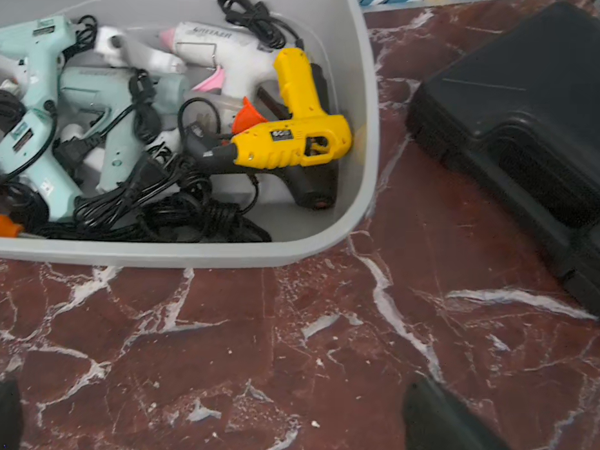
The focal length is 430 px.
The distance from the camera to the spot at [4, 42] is 399 mm.
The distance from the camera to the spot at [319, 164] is 381 mm.
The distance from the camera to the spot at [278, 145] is 353 mm.
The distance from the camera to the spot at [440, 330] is 392 mm.
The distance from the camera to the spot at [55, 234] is 358 mm.
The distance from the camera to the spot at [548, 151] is 396 mm.
